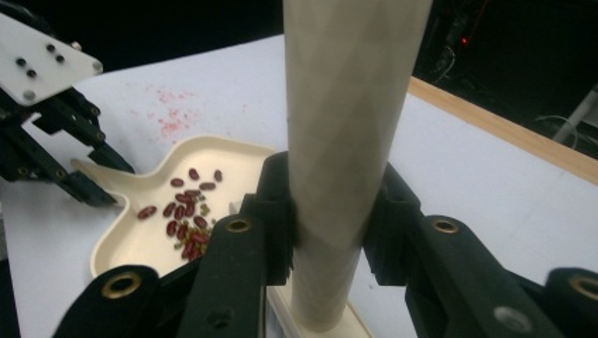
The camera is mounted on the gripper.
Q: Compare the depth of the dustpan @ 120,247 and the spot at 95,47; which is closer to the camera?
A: The dustpan @ 120,247 is closer to the camera.
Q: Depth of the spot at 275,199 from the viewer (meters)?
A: Its depth is about 0.078 m.
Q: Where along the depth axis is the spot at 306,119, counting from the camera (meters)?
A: Roughly 0.063 m from the viewpoint.
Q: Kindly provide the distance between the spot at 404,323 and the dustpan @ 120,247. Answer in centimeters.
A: The distance is about 22.4 cm.
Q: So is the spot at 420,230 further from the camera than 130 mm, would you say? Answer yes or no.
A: no
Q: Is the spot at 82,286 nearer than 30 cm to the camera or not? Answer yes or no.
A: yes
